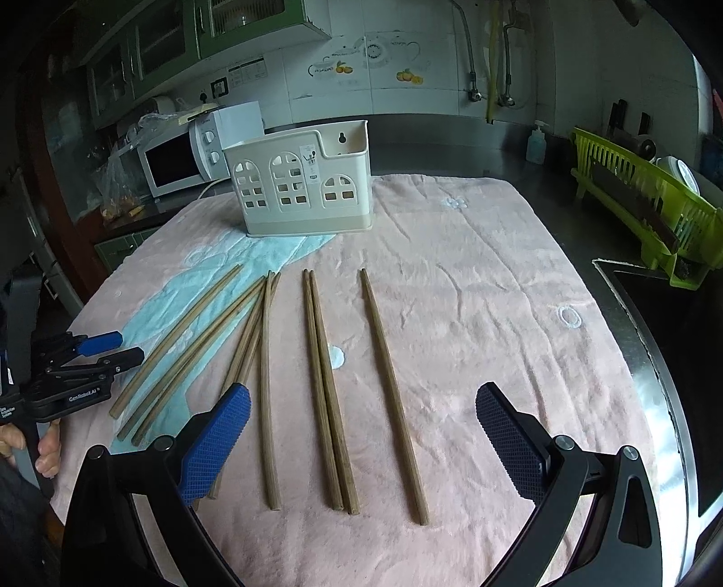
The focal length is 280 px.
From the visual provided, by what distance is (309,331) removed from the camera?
0.784ft

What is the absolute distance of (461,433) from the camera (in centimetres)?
16.4

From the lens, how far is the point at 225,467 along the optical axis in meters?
0.157

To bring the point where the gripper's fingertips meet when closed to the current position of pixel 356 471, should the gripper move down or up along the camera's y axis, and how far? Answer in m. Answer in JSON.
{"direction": "down", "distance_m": 0.067}

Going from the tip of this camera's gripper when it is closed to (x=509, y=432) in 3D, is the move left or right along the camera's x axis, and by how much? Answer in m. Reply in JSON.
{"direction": "right", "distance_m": 0.048}

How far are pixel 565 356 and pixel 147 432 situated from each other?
0.373 metres

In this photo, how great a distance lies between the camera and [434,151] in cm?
79.5

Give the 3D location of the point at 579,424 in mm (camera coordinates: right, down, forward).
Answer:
(164, 88, 146)

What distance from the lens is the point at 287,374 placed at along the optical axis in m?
0.215

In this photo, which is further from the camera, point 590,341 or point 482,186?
point 482,186

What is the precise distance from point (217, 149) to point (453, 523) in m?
1.005

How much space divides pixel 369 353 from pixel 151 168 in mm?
1153

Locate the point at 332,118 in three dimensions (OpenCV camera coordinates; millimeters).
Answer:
(-111, -756, 923)

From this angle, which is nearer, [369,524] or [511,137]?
[369,524]

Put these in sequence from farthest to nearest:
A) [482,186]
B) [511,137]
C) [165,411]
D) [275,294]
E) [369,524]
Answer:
1. [511,137]
2. [482,186]
3. [275,294]
4. [165,411]
5. [369,524]

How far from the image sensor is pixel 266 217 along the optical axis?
37.0cm

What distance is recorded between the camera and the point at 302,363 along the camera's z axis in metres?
0.220

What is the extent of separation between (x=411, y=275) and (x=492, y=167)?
1.999 ft

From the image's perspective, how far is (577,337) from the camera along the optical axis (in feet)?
0.663

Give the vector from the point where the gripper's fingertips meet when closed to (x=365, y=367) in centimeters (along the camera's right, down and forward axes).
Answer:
(0.2, 1.0, 8.3)

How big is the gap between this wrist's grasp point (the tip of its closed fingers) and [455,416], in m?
0.087

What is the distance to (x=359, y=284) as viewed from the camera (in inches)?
11.25

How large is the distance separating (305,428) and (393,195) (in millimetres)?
407

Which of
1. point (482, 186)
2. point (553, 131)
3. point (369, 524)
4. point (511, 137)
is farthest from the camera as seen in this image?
point (511, 137)

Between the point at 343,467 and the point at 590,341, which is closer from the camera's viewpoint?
the point at 343,467

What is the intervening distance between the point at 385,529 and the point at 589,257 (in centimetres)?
44.9

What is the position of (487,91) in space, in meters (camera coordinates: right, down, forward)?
(0.481, -0.820, 0.735)
